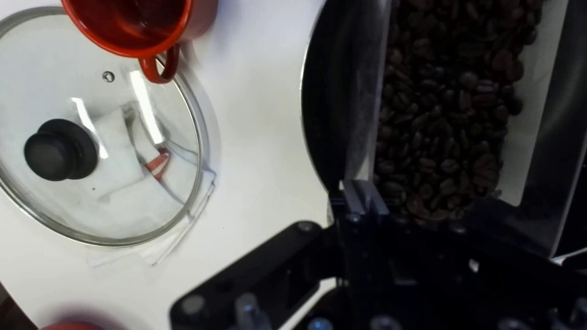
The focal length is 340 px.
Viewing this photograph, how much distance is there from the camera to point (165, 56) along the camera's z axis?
0.301 metres

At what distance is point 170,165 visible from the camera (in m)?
0.342

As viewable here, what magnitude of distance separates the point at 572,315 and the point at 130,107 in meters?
0.342

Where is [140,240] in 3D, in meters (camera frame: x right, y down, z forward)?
(-0.170, 0.084, 0.373)

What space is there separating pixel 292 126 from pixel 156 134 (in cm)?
13.5

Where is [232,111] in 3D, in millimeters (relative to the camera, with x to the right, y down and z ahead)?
(-59, -52, 325)

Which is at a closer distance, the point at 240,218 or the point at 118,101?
the point at 118,101

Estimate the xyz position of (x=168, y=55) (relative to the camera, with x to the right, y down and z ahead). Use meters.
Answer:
(-0.107, -0.093, 0.286)

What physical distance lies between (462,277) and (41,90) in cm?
39.4

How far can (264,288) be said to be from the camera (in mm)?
93

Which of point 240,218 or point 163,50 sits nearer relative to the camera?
point 163,50

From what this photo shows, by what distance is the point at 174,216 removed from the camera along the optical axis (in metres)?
0.369

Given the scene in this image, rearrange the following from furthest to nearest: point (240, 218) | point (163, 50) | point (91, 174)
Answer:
point (240, 218), point (91, 174), point (163, 50)

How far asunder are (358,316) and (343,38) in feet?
0.637

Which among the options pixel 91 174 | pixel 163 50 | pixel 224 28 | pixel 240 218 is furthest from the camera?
pixel 240 218

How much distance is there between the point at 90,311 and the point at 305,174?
368mm

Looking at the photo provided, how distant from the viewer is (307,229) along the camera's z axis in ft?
0.385

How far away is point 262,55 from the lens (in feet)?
0.994

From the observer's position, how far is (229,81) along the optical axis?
12.36 inches

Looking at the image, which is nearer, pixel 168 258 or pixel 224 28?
pixel 224 28

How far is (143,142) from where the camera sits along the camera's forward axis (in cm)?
32.8

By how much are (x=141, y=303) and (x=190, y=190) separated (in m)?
0.205

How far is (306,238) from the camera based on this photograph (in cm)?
11.3
